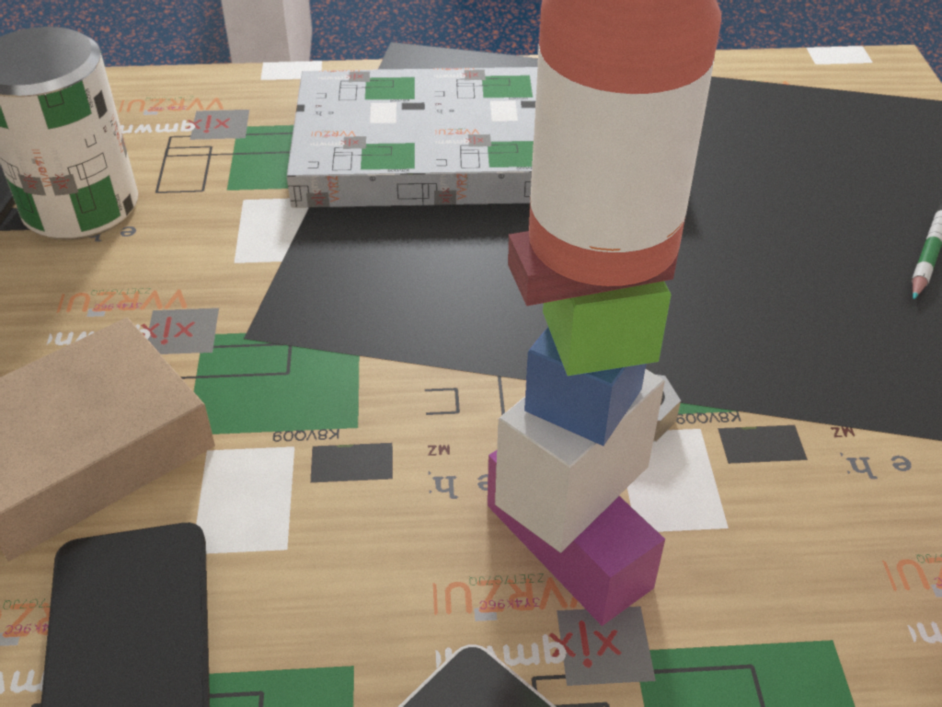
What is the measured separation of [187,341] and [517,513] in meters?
0.242

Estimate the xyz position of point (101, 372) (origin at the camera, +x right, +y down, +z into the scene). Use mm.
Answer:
(-188, 10, 545)

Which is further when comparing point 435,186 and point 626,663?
point 435,186

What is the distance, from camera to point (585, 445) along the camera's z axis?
1.404 ft

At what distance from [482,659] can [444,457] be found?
120 millimetres

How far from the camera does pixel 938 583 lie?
499mm

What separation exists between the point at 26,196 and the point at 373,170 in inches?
8.31

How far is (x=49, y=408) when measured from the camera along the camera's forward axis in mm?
528

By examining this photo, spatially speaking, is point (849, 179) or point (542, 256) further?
point (849, 179)

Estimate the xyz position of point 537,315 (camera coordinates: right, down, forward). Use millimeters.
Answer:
(39, -22, 625)

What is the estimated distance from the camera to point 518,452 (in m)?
0.441

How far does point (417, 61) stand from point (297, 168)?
0.631 feet

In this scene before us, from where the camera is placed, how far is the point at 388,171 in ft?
2.235

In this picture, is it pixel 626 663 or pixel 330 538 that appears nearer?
pixel 626 663

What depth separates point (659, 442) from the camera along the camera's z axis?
21.97 inches

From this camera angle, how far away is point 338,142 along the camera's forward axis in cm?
70.4

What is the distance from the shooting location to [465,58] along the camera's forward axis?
831 millimetres
